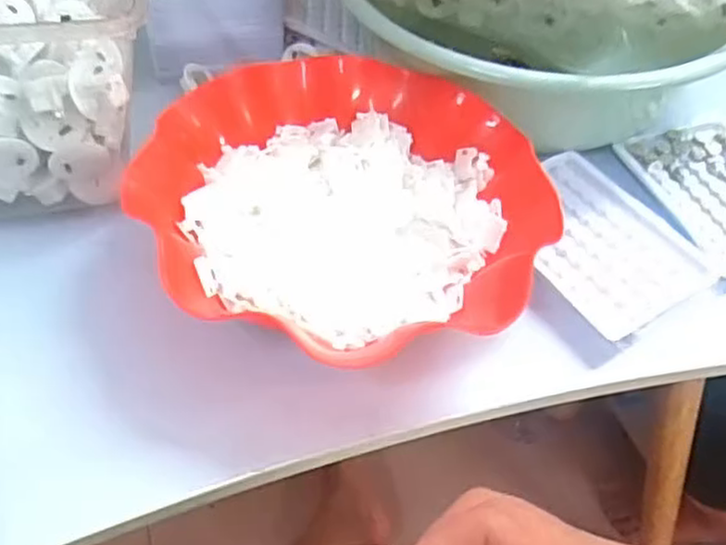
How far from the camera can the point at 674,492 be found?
78.4 centimetres

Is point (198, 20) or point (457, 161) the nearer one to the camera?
point (457, 161)

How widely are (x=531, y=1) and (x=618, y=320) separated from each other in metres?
0.213

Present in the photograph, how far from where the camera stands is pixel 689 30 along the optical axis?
19.10 inches

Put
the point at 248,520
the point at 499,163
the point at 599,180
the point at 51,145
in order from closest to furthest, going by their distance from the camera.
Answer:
1. the point at 51,145
2. the point at 499,163
3. the point at 599,180
4. the point at 248,520

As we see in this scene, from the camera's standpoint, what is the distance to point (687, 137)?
527 mm

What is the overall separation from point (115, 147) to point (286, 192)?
10.2 cm

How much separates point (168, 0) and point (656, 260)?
0.368m

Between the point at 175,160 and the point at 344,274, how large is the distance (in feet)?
0.388

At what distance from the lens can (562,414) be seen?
1.086 metres

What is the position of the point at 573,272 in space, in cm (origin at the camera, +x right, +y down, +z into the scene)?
(12.5, 0.0, 43.3)

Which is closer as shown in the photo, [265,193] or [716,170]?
[265,193]

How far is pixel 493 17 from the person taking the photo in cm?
49.7

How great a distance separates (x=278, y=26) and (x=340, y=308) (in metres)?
0.260

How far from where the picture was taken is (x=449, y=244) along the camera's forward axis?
0.425m

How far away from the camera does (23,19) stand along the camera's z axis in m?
0.397

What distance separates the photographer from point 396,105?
467 millimetres

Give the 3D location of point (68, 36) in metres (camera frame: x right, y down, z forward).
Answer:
(-0.168, -0.134, 0.406)

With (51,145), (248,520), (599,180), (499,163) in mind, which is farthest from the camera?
(248,520)

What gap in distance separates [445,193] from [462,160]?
2.4cm

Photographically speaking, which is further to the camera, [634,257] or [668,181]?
[668,181]

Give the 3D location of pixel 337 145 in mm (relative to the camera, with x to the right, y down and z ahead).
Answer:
(-16, -79, 451)

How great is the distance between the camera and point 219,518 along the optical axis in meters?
1.044
